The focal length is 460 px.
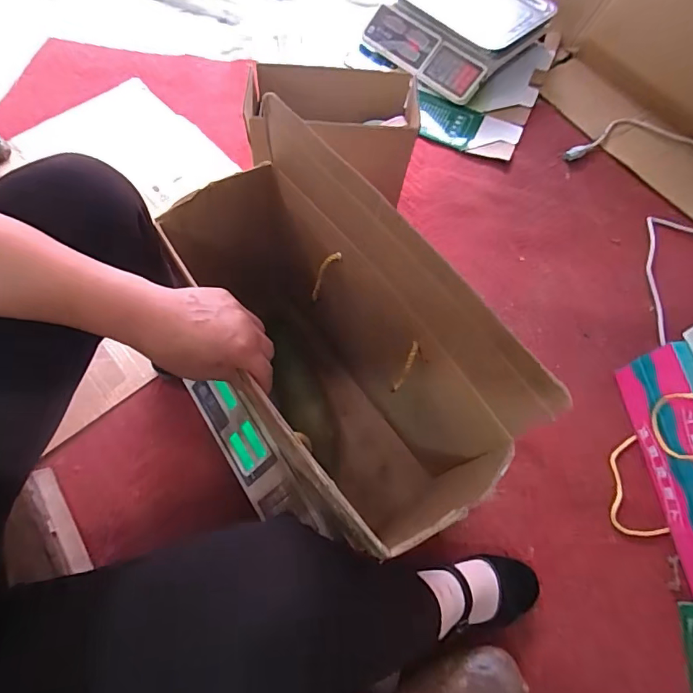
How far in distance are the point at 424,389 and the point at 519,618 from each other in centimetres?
41.3

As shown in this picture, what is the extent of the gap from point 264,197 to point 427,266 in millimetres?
251

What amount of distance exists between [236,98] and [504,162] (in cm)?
61.0

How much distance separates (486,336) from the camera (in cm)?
33.3

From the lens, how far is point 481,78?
102.0 cm

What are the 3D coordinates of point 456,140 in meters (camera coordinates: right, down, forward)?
(0.251, -0.476, 1.042)

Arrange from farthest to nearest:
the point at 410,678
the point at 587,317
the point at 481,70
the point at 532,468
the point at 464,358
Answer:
the point at 481,70 > the point at 587,317 > the point at 532,468 > the point at 410,678 > the point at 464,358

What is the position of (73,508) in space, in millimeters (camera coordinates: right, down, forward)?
(-399, 233, 673)

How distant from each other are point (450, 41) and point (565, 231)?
1.679 ft

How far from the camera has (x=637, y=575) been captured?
725 millimetres

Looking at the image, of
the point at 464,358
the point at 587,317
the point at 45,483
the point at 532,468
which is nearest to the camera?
the point at 464,358

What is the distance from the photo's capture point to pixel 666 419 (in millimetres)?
706

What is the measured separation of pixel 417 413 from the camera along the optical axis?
0.528 metres

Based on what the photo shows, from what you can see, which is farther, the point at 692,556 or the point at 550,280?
the point at 550,280

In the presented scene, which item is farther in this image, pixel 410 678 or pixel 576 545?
pixel 576 545

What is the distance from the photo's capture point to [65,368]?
1.547ft

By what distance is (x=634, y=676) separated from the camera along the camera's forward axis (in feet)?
2.230

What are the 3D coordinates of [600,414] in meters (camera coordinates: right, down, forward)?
(0.417, 0.108, 0.794)

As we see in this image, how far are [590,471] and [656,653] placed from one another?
0.241 meters

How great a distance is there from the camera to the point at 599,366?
2.709ft

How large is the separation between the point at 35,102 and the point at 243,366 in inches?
42.04

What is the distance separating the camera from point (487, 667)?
59.9cm
